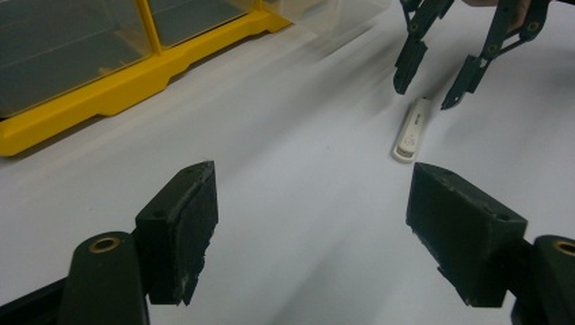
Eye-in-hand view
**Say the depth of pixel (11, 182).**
0.20 metres

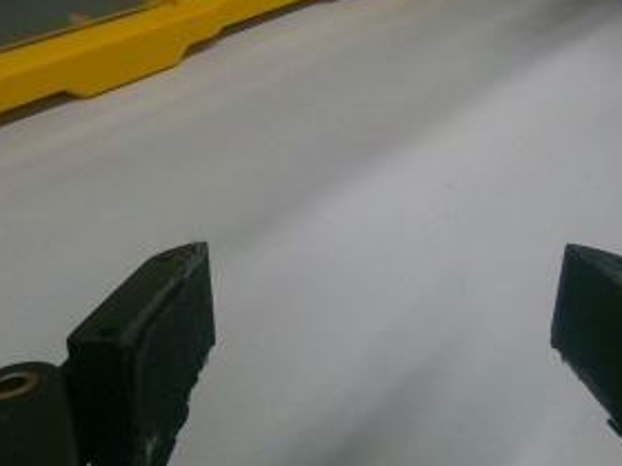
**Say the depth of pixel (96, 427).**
0.07 metres

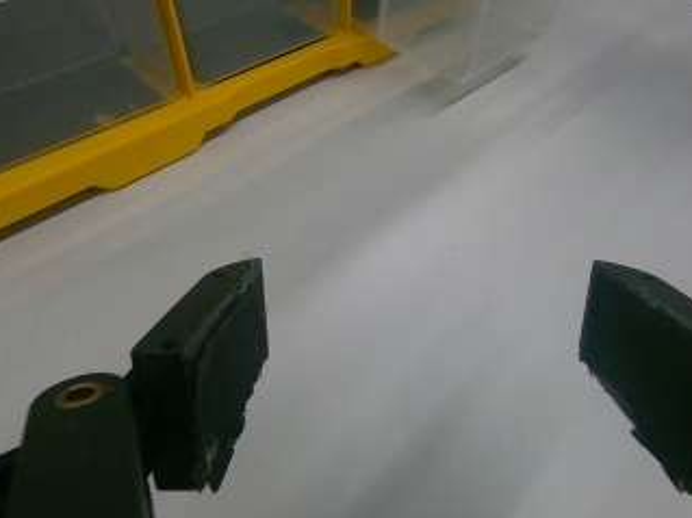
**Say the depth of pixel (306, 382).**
0.19 metres

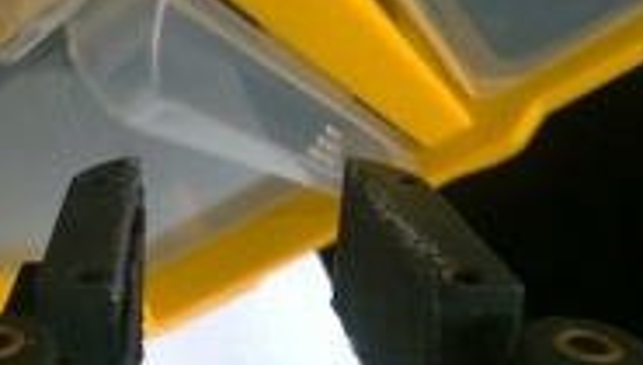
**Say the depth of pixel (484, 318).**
0.08 metres

